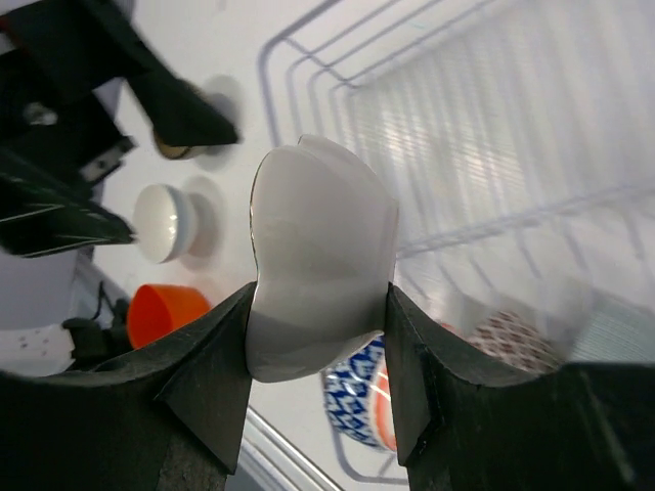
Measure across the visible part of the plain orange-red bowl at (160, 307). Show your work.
Real size ≈ 11.9 cm
Edges: (127, 323), (195, 289)
Size in the image = √((195 - 127)² + (323 - 289)²) = 76 px
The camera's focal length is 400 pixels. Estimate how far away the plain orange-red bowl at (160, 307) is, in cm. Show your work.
Depth = focal length × real size / size in the image = 400 × 11.9 / 76 = 62.6 cm
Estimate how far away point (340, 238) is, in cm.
12.5
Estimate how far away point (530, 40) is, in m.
0.35
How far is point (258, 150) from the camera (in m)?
0.55
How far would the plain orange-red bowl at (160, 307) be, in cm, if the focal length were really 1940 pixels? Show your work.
Depth = focal length × real size / size in the image = 1940 × 11.9 / 76 = 303.8 cm
